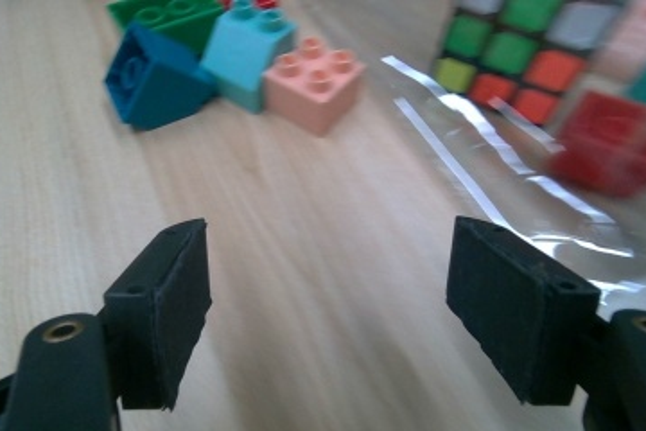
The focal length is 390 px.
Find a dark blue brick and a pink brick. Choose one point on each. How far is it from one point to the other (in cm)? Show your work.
Dark blue brick: pixel (153, 81), depth ≈ 15.5 cm
Pink brick: pixel (316, 81), depth ≈ 15.5 cm
Offset across the image ≈ 6.5 cm
Depth offset = 15.5 − 15.5 = 0.0 cm
Total distance = √(offset across the image² + depth offset²) = √(6.5² + 0.0²) = 6.5 cm
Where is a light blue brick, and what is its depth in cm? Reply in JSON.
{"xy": [248, 49], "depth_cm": 16.6}
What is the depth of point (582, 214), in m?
0.149
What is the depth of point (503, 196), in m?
0.153
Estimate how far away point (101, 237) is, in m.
0.142
